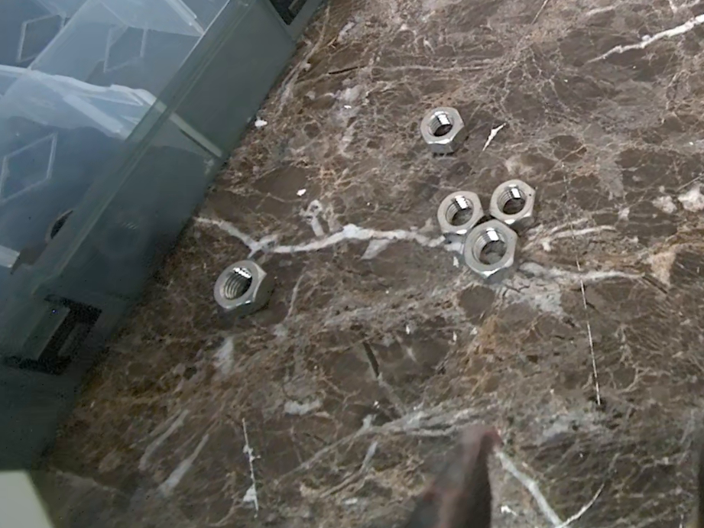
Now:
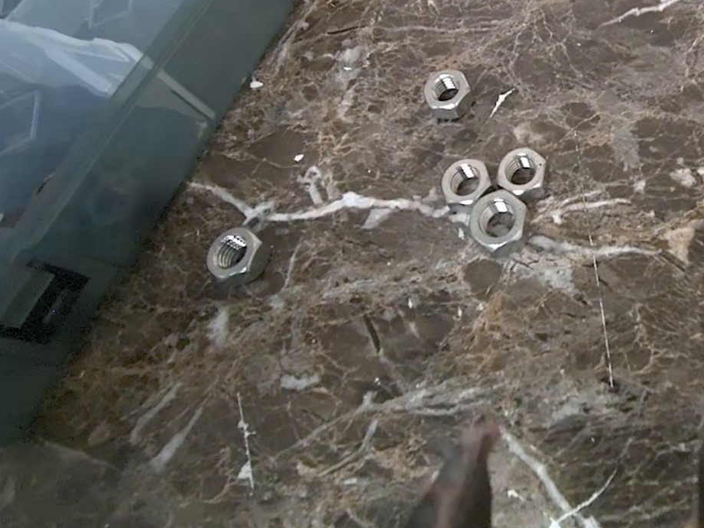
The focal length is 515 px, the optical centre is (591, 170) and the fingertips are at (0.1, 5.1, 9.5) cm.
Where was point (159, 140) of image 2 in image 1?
[169, 178]
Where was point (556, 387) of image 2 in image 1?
[547, 406]
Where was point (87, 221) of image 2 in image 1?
[101, 256]
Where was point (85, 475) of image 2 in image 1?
[96, 502]
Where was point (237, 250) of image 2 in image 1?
[242, 282]
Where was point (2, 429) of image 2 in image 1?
[17, 458]
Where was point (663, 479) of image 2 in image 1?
[647, 491]
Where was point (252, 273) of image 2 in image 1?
[257, 303]
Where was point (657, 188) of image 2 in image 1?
[640, 215]
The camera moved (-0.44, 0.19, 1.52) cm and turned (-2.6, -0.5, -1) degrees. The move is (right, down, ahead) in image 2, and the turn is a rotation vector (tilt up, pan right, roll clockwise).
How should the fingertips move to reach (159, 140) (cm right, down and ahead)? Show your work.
Match in image 1: (169, 178)
Lens distortion: small
Without the rotation = (169, 178) rotated by (2.6, 0.5, 1) degrees = (176, 147)
Shift in x = 176 - 159 = 17 px
Pixels from centre = 176 - 591 = -415 px
Depth = (focal length × move right - pixels from centre × move ahead) / shift = (515 × (-0.44) - (-415) × 1.52) / 17 = (-226.6 - (-630.8)) / 17 = 404.2 / 17 = 23.8 cm
Right of the camera = (x - centre x) × depth / focal length = (159 - 591) × 23.8 / 515 = -20.0 cm
Down from the camera = (y - centre y) × depth / focal length = (140 - 170) × 23.8 / 515 = -1.4 cm
From the fingertips = (right, down, depth) - fingertips = (-20.0, -1.4, 23.8) - (0.1, 5.1, 9.5) = (-20.1, -6.5, 14.3) cm
If I closed now, would that point be between the fingertips? no
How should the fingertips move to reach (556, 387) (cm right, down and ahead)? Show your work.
Match in image 1: (547, 406)
Lens distortion: small, but non-square pixels can throw off triangulation
Depth ≈ 19.7 cm
Right of the camera ≈ -1.3 cm
Down from the camera ≈ 7.7 cm
From the fingertips = (right, down, depth) - fingertips = (-1.3, 7.7, 19.7) - (0.1, 5.1, 9.5) = (-1.4, 2.6, 10.2) cm
If I closed now, would that point be between the fingertips? no
